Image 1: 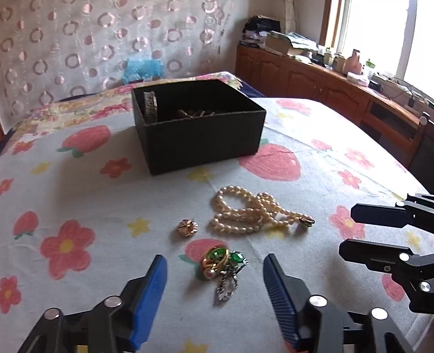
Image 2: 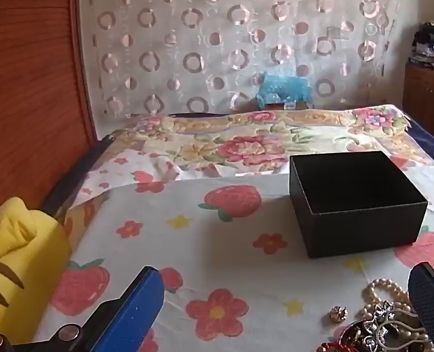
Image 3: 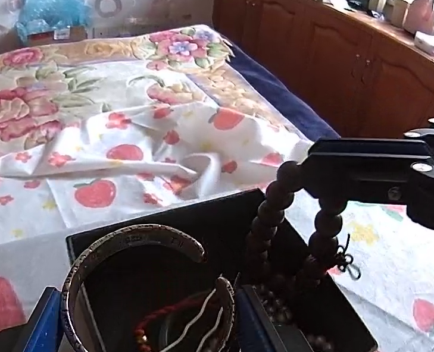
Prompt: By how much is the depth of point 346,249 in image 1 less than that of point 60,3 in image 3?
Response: 149 centimetres

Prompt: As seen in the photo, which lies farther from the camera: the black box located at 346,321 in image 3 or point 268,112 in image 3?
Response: point 268,112 in image 3

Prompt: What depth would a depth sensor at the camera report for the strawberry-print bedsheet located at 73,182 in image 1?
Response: about 20 centimetres

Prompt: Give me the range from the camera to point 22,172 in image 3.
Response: about 66 centimetres

